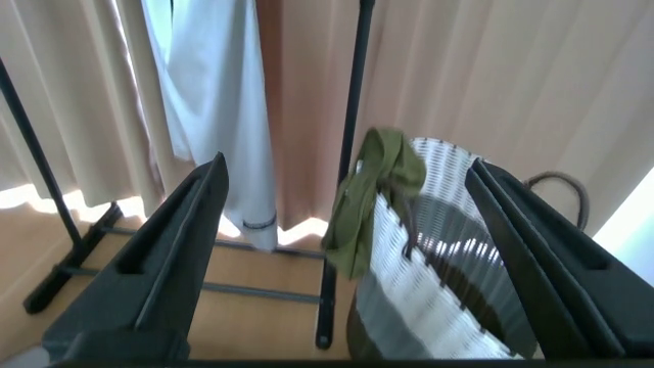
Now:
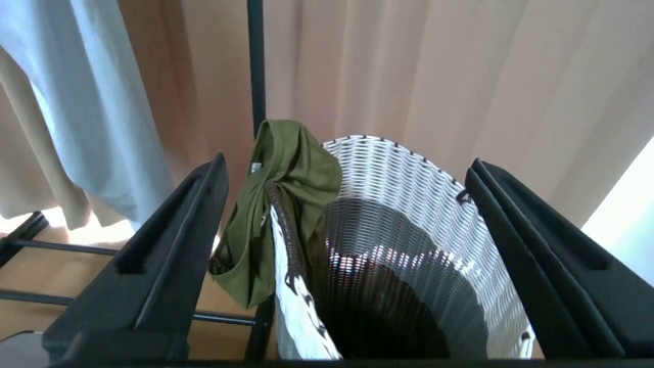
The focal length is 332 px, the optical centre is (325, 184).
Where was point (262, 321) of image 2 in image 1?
[328, 299]
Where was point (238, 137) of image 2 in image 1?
[309, 138]
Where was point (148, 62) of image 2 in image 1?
hidden
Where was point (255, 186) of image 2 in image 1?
[367, 180]
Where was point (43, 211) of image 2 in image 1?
[119, 201]
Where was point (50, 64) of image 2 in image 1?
[218, 84]
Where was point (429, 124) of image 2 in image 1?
[474, 129]
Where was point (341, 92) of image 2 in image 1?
[404, 102]
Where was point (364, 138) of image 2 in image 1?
[425, 140]
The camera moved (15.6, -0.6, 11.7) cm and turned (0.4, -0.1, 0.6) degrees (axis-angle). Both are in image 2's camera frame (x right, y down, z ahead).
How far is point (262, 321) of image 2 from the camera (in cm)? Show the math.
Same point in image 1: (328, 299)
Lens distortion: small
With the camera's turn undone = (328, 299) rotated by (-0.4, 0.1, -0.6) degrees = (330, 302)
Disparity in x = 330 - 262 = 68 px
Pixels from centre = 330 - 325 = 5 px
Depth = (focal length * move right - pixels from centre * move ahead) / disparity = (332 * 15.6 - 5 * 11.7) / 68 = (5179.2 - 58.5) / 68 = 5120.7 / 68 = 75.3 cm
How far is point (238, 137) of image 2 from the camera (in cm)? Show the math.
Same point in image 1: (309, 138)
Lens distortion: small
With the camera's turn undone = (309, 138) rotated by (-0.4, 0.1, -0.6) degrees = (309, 141)
Disparity in x = 309 - 238 = 71 px
Pixels from centre = 309 - 325 = -16 px
Depth = (focal length * move right - pixels from centre * move ahead) / disparity = (332 * 15.6 - (-16) * 11.7) / 71 = (5179.2 - (-187.2)) / 71 = 5366.4 / 71 = 75.6 cm
